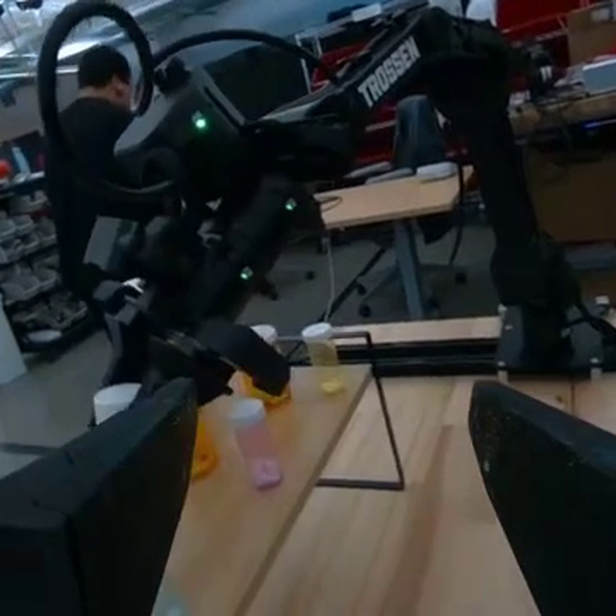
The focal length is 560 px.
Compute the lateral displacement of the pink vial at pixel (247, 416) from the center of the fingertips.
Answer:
left 4.3 cm
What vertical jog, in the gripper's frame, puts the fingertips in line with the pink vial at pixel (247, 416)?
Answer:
down 14.0 cm
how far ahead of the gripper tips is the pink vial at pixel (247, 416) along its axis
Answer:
23.5 cm
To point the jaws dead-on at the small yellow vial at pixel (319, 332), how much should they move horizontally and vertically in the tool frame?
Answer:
right 1.0 cm; down 12.5 cm
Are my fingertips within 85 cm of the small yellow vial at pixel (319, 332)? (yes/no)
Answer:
yes
